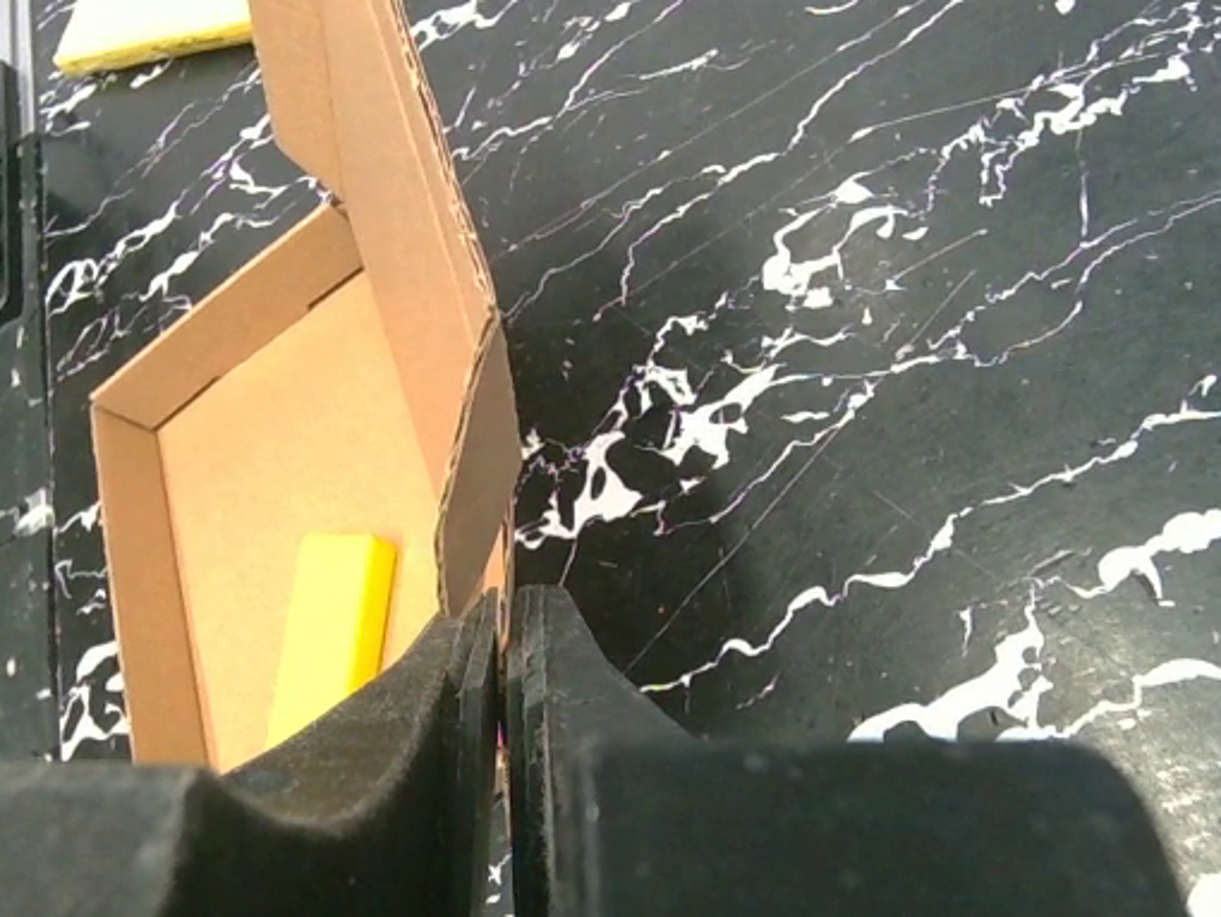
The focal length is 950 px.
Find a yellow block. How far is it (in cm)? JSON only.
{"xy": [341, 597], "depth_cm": 29.0}
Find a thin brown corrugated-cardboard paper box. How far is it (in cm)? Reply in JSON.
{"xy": [333, 393], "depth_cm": 33.8}
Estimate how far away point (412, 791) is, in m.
0.075
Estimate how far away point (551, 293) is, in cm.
31.2
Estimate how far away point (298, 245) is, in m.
0.336
